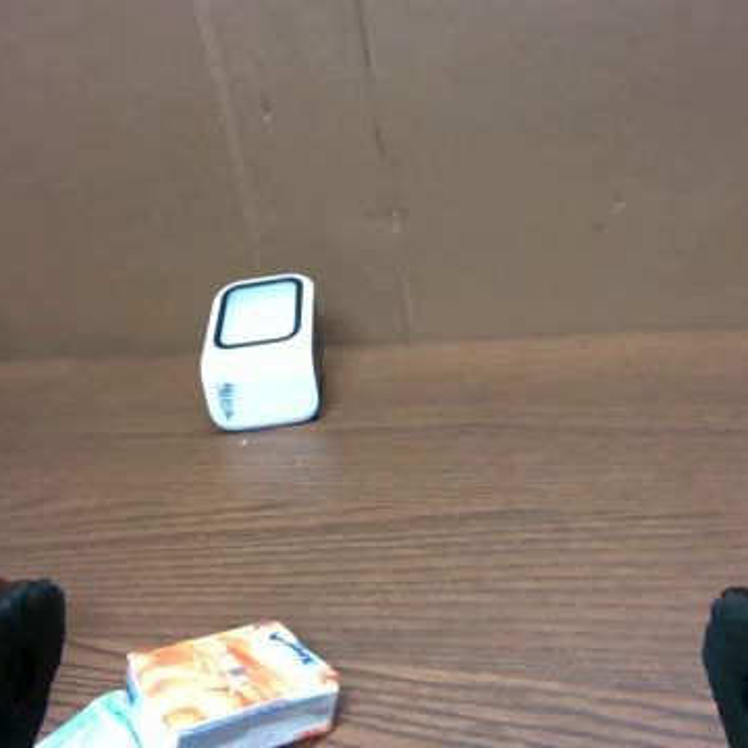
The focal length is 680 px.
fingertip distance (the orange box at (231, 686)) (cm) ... 20.2
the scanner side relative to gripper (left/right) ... left
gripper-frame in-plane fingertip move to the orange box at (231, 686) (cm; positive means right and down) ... -6.2, 15.2
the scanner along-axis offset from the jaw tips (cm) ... 40.6
